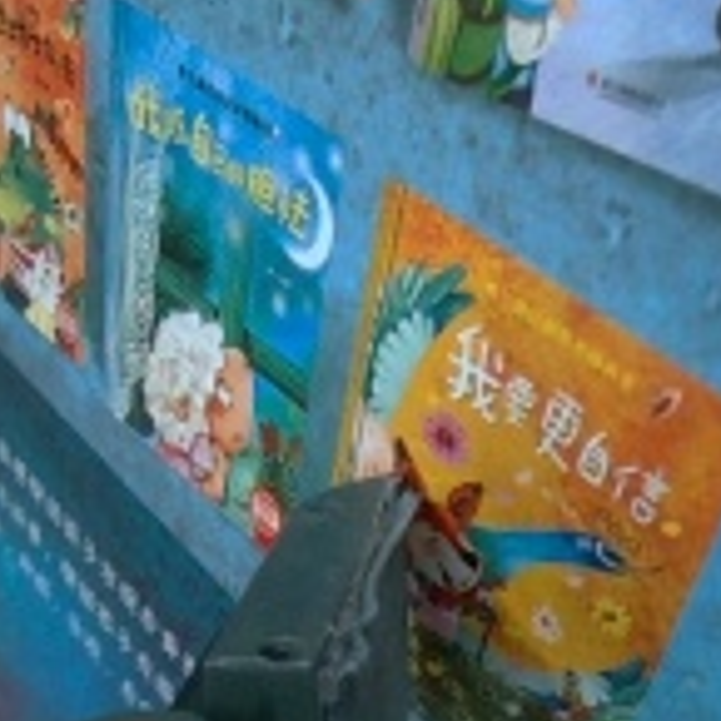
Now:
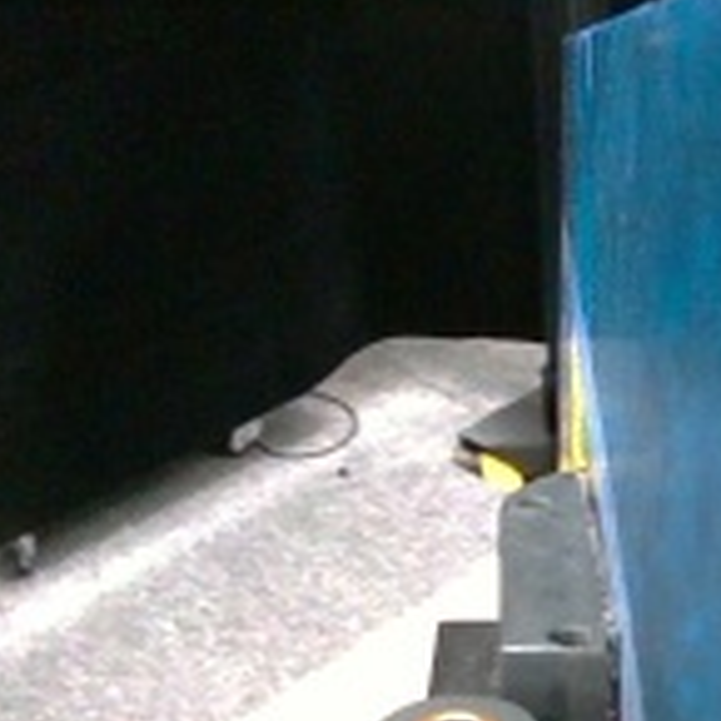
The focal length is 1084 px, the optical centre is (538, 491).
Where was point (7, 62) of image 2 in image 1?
out of view
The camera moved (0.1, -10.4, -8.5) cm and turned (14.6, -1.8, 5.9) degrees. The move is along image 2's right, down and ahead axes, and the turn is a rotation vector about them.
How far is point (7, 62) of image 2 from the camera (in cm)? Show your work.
In image 1: out of view, so can't triangulate
Estimated depth ~ 118.0 cm
